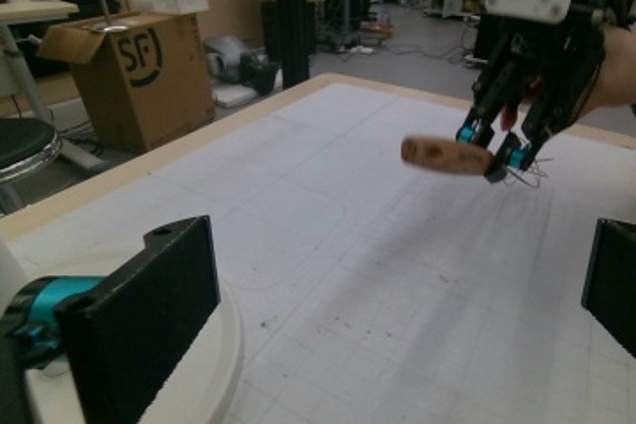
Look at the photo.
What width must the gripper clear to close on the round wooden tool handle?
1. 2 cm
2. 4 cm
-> 1.
